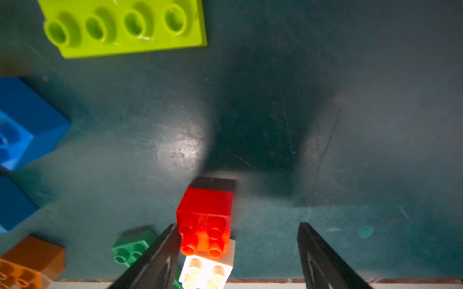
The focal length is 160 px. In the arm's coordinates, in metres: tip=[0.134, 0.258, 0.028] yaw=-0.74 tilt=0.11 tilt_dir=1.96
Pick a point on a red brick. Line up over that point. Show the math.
Red brick: at (204, 220)
Going straight down, the gripper lands at: (236, 208)
Gap right in the image ≈ -0.018 m
Gap up in the image ≈ 0.009 m (as if seen from straight overhead; perspective puts the point's pixel below the landing spot)
Image right, in the arm's axes = (cos(yaw), sin(yaw)) = (cos(-0.74), sin(-0.74)) = (0.738, -0.674)
Image up, in the arm's axes = (-sin(yaw), cos(yaw)) = (0.674, 0.738)
Move = gap right × image right + gap up × image up = -0.018 × (0.738, -0.674) + 0.009 × (0.674, 0.738) = (-0.007, 0.019) m
Target = tip + move = (0.134, 0.258) + (-0.007, 0.019) = (0.127, 0.277) m
Length of the move = √((-0.007)² + 0.019²) = 0.02025 m
Lined up to begin with (within 0.02 m)? 0.02025 ≥ 0.02, so no
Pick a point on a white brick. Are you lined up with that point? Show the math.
White brick: at (205, 273)
Going straight down, the gripper lands at: (236, 208)
Gap right in the image ≈ -0.019 m
Gap up in the image ≈ -0.035 m
Image right, in the arm's axes = (cos(yaw), sin(yaw)) = (cos(-0.74), sin(-0.74)) = (0.738, -0.674)
Image up, in the arm's axes = (-sin(yaw), cos(yaw)) = (0.674, 0.738)
Move = gap right × image right + gap up × image up = -0.019 × (0.738, -0.674) + (-0.035) × (0.674, 0.738) = (-0.038, -0.013) m
Target = tip + move = (0.134, 0.258) + (-0.038, -0.013) = (0.096, 0.245) m
Length of the move = √((-0.038)² + (-0.013)²) = 0.040 m
Lined up (within 0.02 m)? 0.040 ≥ 0.02, so no
